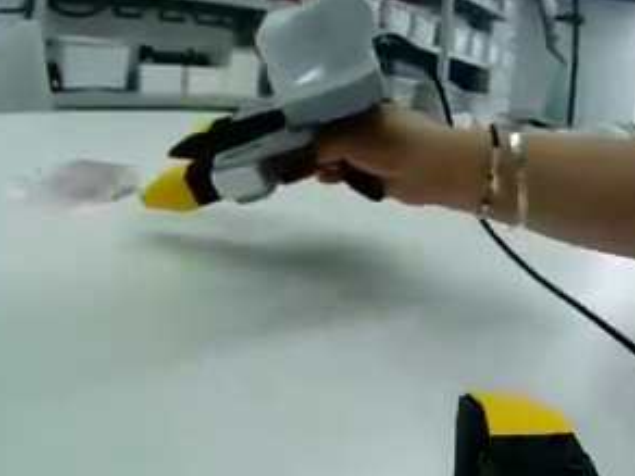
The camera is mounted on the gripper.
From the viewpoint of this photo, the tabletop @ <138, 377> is 7 in away.
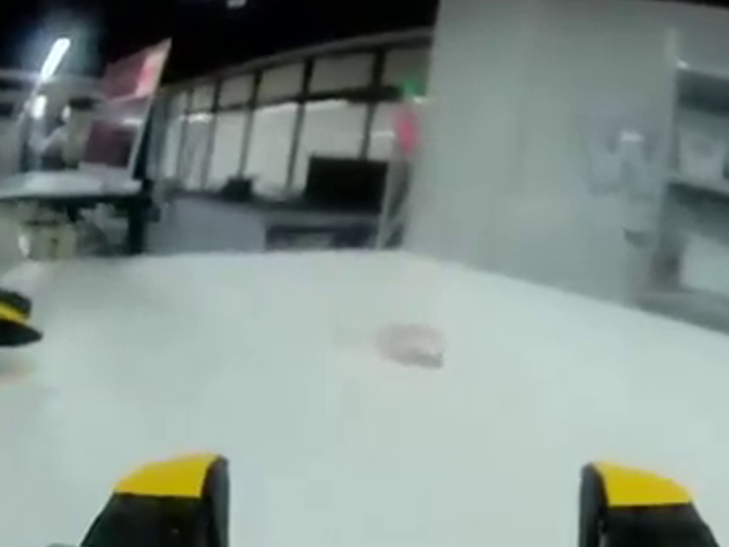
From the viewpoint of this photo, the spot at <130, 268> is 24 in away.
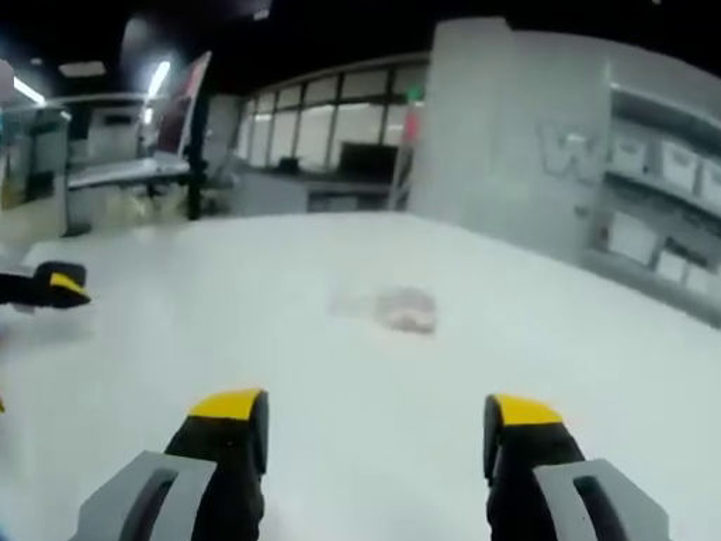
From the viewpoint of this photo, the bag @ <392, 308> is 14 in away.
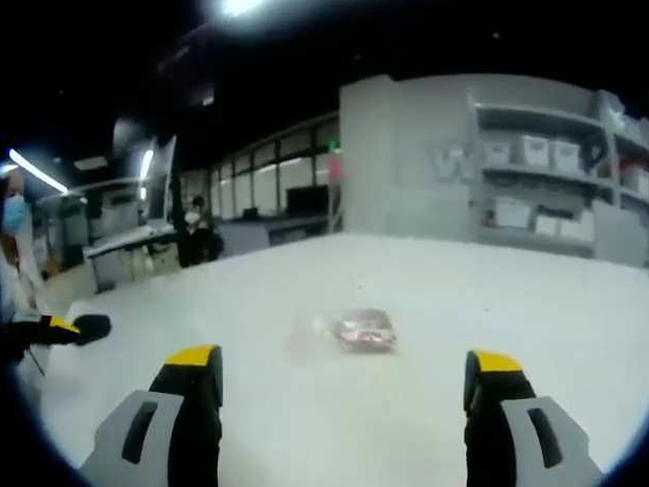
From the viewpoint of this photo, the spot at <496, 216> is 73 in away.
